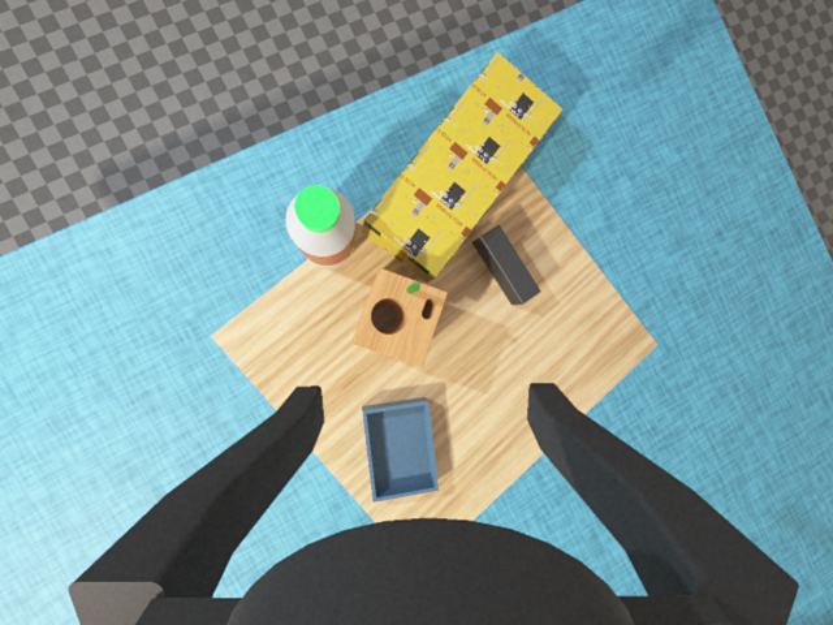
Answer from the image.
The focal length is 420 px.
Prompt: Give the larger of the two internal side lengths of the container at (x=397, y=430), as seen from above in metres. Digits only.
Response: 0.079

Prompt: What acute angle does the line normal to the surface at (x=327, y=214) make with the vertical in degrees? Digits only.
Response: 1

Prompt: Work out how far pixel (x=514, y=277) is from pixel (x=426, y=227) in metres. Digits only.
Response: 0.101

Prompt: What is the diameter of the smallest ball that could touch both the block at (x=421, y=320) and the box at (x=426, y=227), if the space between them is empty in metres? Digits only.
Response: 0.012

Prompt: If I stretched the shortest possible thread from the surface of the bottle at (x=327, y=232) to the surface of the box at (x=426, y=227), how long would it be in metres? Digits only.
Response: 0.009

